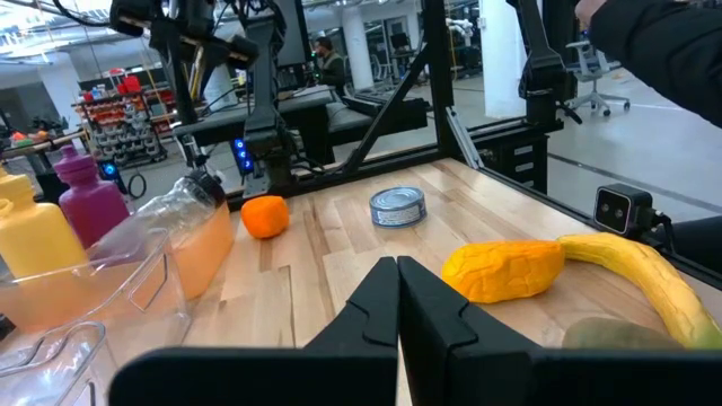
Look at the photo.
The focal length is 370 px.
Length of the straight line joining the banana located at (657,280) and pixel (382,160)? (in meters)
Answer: about 0.570 metres
